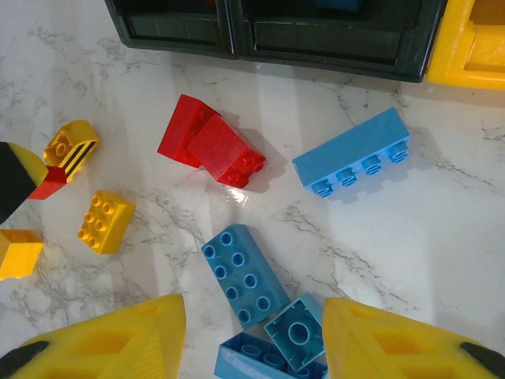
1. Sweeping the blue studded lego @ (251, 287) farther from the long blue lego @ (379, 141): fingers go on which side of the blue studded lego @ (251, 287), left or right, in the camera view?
Right.
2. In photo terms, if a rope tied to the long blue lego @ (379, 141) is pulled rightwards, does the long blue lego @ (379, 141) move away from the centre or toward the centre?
Away from the centre.
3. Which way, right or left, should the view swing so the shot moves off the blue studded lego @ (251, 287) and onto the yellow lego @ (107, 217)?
Left.
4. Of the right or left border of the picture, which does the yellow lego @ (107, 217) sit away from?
Right.
